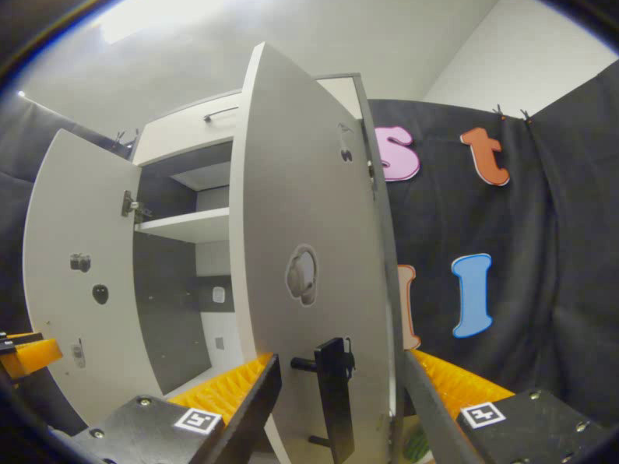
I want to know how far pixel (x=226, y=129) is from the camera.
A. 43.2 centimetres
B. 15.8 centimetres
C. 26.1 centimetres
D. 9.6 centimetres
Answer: A.
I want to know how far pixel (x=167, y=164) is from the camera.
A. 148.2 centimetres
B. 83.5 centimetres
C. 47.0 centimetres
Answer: C.
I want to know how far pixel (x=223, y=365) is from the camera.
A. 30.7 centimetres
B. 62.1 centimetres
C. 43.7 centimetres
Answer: B.
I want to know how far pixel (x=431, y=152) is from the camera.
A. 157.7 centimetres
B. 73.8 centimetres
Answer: B.
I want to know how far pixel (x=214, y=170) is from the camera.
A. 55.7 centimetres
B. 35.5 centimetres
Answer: A.
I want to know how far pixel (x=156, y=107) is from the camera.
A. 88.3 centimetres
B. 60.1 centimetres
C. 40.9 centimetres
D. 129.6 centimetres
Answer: D.
